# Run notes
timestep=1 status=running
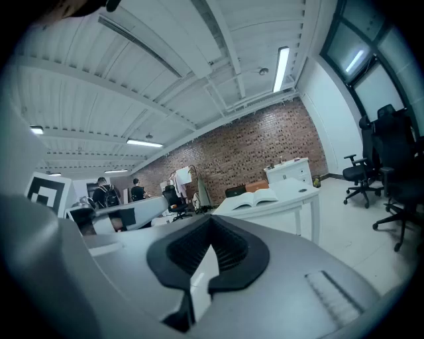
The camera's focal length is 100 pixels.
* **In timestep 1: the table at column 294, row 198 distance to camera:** 51 centimeters
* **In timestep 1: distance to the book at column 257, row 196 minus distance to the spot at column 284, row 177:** -124 centimeters
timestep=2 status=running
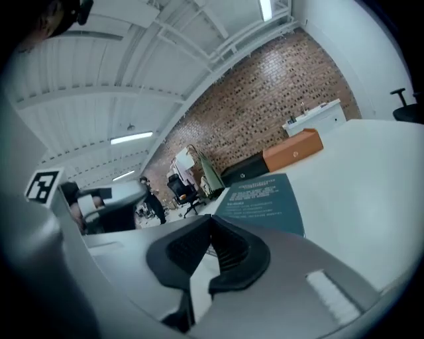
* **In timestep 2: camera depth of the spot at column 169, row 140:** 317 centimeters
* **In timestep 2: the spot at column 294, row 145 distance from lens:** 31 centimeters
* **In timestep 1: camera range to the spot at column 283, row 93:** 212 centimeters
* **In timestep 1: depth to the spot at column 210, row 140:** 309 centimeters
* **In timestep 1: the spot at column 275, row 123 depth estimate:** 234 centimeters
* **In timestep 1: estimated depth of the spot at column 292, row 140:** 217 centimeters
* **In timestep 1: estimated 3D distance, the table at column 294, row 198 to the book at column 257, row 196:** 26 centimeters
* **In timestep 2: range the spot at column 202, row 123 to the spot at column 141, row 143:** 267 centimeters
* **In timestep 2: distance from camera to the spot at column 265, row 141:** 185 centimeters
